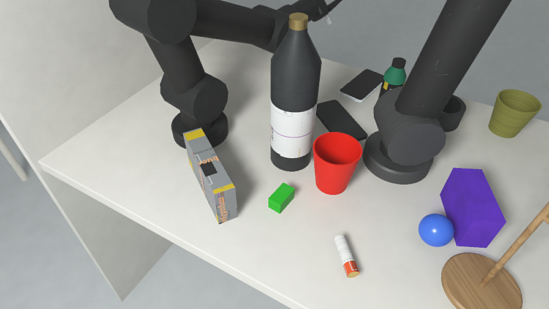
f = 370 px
For the log: distance between the ball at pixel [435, 230] and the cup at pixel [510, 118]? Answer: A straight line from the ball at pixel [435, 230] to the cup at pixel [510, 118] would be 37.9 centimetres long.
How much distance separates the camera from the surface at [45, 57]? Answer: The distance between the lens and the surface at [45, 57] is 71.4 centimetres.
Out of the ball at pixel [435, 230] and the surface at [446, 126], which is closer in? Answer: Comparing the ball at pixel [435, 230] and the surface at [446, 126], the smaller distance from the camera belongs to the ball at pixel [435, 230].
